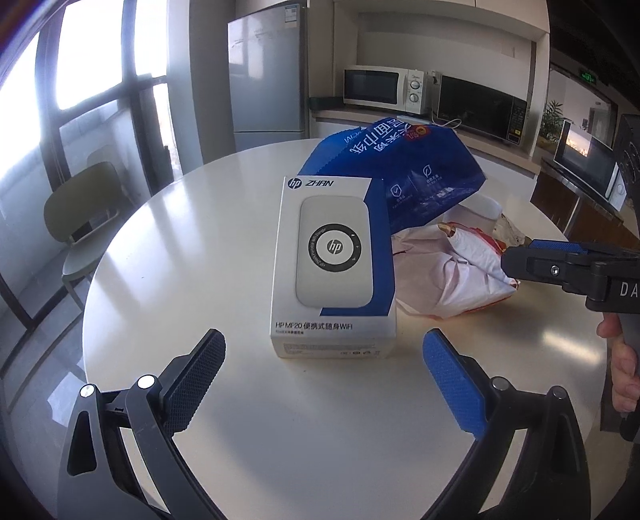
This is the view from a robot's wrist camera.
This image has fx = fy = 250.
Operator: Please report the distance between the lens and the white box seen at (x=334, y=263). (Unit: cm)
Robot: 15.1 centimeters
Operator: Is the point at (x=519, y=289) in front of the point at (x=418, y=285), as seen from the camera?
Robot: No
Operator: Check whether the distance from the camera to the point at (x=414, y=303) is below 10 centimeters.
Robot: No
